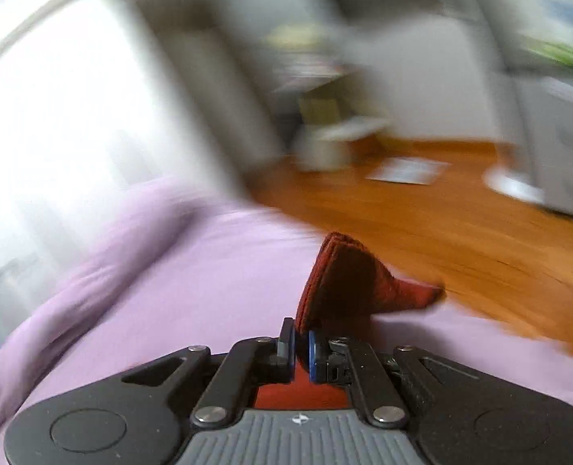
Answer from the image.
- pixel [342, 109] z distance from camera: 6 feet
- farther object (pixel [349, 368] | pixel [340, 102]): pixel [340, 102]
- farthest of pixel [481, 159] and pixel [518, 347]: pixel [481, 159]
- pixel [319, 136] depth estimate: 7 feet
